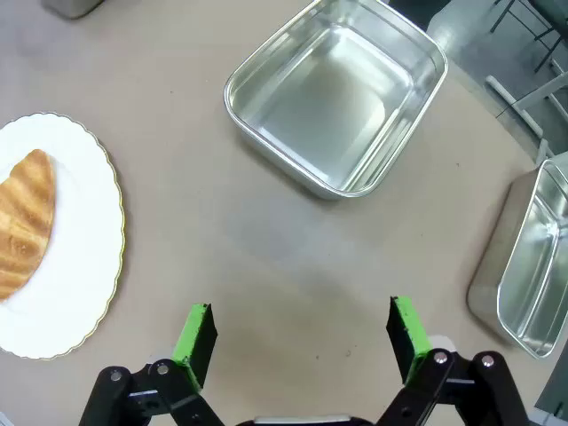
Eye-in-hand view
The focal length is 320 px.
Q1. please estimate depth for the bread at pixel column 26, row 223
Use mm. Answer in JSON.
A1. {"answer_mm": 196}

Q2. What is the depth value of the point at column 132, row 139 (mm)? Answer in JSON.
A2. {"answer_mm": 249}

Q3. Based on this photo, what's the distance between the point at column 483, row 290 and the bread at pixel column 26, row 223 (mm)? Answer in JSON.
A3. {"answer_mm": 387}

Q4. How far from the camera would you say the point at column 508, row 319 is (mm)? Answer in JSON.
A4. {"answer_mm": 272}

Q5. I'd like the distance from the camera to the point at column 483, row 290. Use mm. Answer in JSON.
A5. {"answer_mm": 239}

